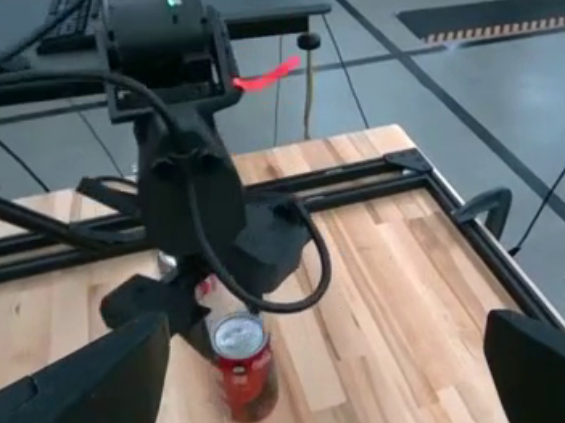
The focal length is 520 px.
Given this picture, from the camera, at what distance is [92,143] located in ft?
8.130

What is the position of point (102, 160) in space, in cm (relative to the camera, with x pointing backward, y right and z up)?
(-238.5, -81.8, 23.1)

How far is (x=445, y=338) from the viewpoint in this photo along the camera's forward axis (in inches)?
24.37

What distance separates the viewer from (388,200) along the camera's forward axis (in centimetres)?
81.6

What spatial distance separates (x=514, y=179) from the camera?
225.3 cm

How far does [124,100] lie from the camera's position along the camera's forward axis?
320 millimetres

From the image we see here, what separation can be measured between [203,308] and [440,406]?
0.315 m

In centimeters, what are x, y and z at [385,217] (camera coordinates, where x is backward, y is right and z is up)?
(-78.4, 15.4, -1.1)

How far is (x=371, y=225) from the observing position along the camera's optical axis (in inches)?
30.42

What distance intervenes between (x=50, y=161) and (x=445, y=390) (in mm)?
2236

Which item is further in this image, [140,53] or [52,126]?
[52,126]

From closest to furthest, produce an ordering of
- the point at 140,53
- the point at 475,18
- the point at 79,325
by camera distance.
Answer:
1. the point at 140,53
2. the point at 79,325
3. the point at 475,18

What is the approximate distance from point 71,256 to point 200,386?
0.284 m

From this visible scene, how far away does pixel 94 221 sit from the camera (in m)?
0.772

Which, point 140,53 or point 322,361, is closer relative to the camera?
point 140,53

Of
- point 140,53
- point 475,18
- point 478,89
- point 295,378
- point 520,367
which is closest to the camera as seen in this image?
point 520,367

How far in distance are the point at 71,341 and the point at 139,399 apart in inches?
23.92

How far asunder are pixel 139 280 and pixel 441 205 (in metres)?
0.544

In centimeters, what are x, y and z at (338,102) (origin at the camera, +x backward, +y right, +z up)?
(-277.9, 29.6, 57.1)

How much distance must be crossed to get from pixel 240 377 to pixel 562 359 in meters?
0.435

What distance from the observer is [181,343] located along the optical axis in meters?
0.626

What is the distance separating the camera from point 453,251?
72.8cm

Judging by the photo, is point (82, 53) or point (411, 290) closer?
point (411, 290)
